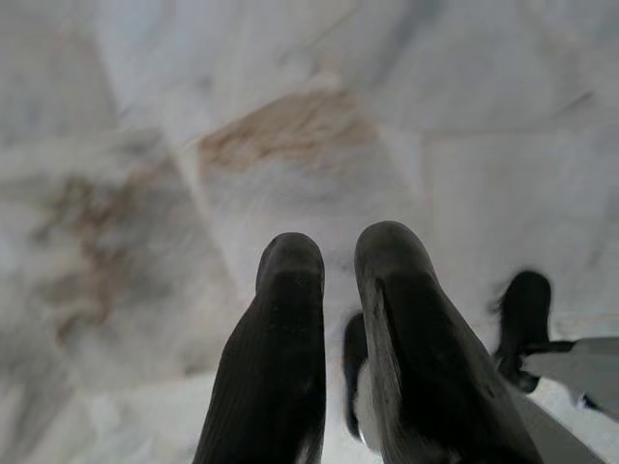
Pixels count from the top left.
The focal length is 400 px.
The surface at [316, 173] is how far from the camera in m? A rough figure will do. 0.63m
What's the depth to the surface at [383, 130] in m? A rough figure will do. 0.63m
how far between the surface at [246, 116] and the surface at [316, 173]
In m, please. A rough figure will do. 0.15m
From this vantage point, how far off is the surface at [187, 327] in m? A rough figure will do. 0.64m
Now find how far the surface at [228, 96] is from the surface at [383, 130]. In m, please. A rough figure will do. 0.26m
